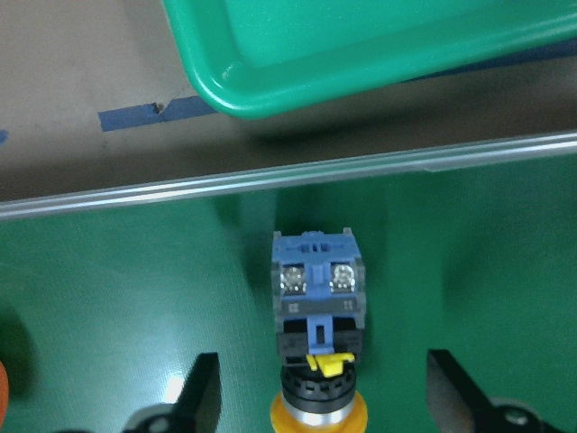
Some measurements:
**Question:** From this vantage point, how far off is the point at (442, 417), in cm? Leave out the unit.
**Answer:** 13

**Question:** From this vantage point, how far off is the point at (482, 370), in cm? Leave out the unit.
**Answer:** 18

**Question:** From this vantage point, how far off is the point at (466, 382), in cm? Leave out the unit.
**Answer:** 12

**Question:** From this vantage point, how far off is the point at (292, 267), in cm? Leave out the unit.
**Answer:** 14

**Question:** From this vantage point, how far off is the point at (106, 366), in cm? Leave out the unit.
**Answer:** 18

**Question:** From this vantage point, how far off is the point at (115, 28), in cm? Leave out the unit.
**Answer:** 20

